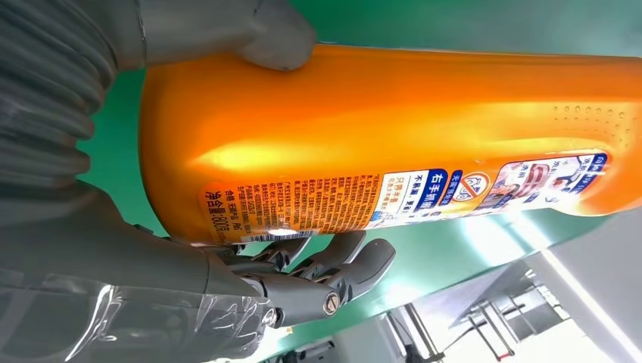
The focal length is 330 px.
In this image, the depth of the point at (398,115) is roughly 133mm.
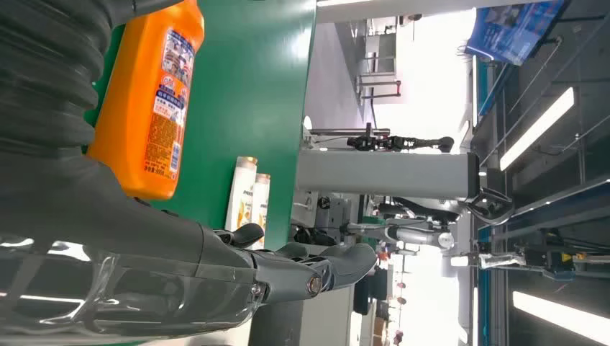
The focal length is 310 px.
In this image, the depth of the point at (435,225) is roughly 1704mm.
